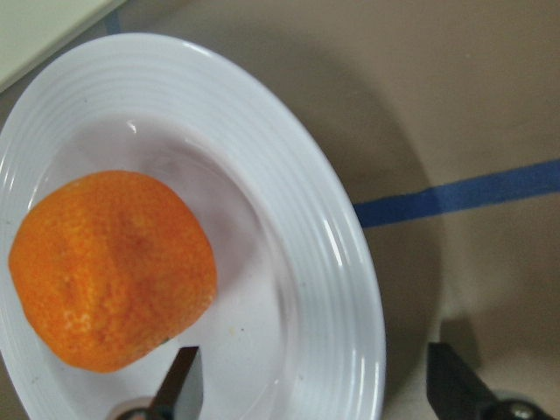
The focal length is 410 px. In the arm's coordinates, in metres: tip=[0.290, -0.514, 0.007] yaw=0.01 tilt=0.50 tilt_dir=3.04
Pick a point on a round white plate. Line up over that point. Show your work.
Round white plate: at (290, 336)
Spot straight below the gripper: (311, 356)
Offset right in the picture ≈ -0.005 m
Offset up in the picture ≈ 0.010 m
Picture right, in the arm's axes = (cos(yaw), sin(yaw)) = (cos(0.01), sin(0.01)) = (1.000, 0.010)
Picture up, in the arm's axes = (-sin(yaw), cos(yaw)) = (-0.010, 1.000)
Move = offset right · picture right + offset up · picture up = -0.005 · (1.000, 0.010) + 0.010 · (-0.010, 1.000) = (-0.005, 0.010) m
Goal = tip + move = (0.290, -0.514) + (-0.005, 0.010) = (0.285, -0.504) m
Distance to move = √((-0.005)² + 0.010²) = 0.011 m
Lined up before the move (within 0.02 m)? 0.011 < 0.02, so yes
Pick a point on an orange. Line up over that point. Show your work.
Orange: at (114, 267)
Spot straight below the gripper: (311, 356)
Offset right in the picture ≈ -0.045 m
Offset up in the picture ≈ 0.042 m
Picture right, in the arm's axes = (cos(yaw), sin(yaw)) = (cos(0.01), sin(0.01)) = (1.000, 0.010)
Picture up, in the arm's axes = (-sin(yaw), cos(yaw)) = (-0.010, 1.000)
Move = offset right · picture right + offset up · picture up = -0.045 · (1.000, 0.010) + 0.042 · (-0.010, 1.000) = (-0.045, 0.042) m
Goal = tip + move = (0.290, -0.514) + (-0.045, 0.042) = (0.245, -0.472) m
Distance to move = √((-0.045)² + 0.042²) = 0.062 m
Lined up before the move (within 0.02 m)? 0.062 ≥ 0.02, so no
